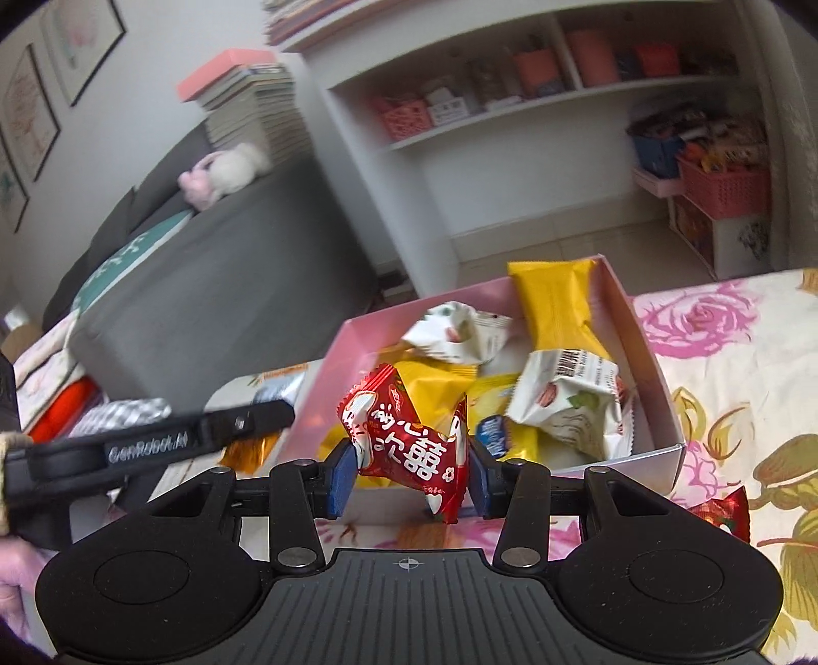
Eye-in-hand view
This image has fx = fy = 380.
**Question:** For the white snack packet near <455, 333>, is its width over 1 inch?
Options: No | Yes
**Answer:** Yes

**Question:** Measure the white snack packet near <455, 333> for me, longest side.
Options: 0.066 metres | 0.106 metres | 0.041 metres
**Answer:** 0.066 metres

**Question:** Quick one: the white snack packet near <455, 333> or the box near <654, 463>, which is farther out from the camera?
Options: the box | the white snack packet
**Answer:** the white snack packet

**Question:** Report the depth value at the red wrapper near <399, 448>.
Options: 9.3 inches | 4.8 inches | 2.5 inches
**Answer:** 4.8 inches

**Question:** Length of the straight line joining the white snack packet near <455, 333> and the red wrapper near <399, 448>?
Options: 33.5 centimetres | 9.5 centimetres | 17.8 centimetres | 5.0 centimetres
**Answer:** 17.8 centimetres

